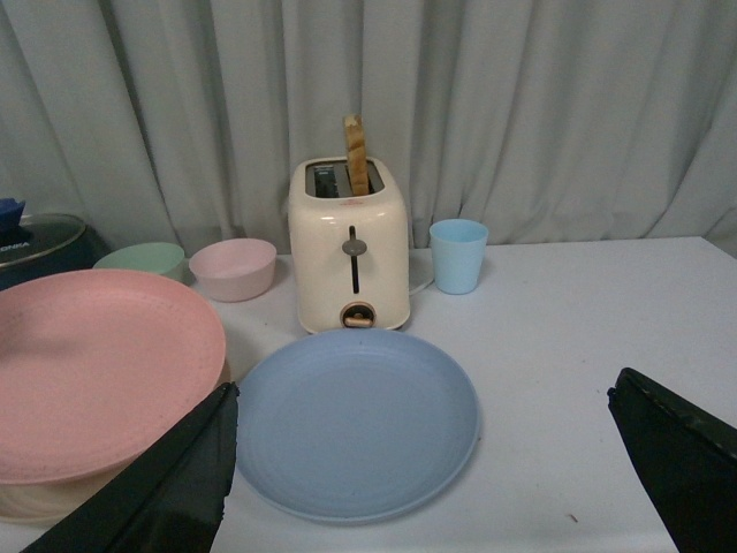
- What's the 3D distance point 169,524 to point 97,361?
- 403 mm
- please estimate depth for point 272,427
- 421 mm
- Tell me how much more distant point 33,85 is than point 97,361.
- 158 mm
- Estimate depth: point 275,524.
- 352 mm
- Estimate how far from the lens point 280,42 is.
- 556 mm
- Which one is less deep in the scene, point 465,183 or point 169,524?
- point 169,524
